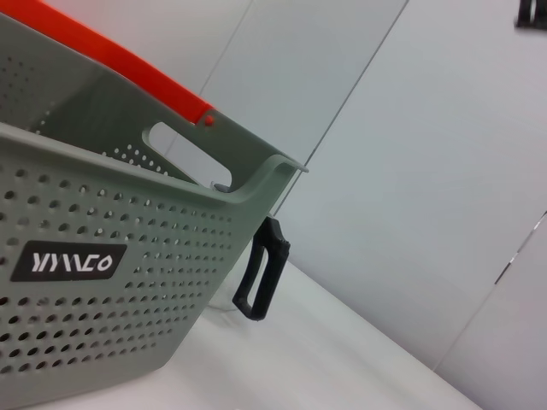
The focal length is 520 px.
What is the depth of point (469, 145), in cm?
86.5
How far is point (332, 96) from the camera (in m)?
0.901
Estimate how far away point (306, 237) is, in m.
0.985
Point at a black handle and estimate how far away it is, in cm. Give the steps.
Location: (268, 238)
Edges: (247, 316), (278, 223)
Size in pixels = √((278 - 247)² + (316 - 223)²) = 98 px
True size ≈ 10.5 cm
Distance from the camera = focal length · true size / size in pixels = 520 · 10.5 / 98 = 55.7 cm
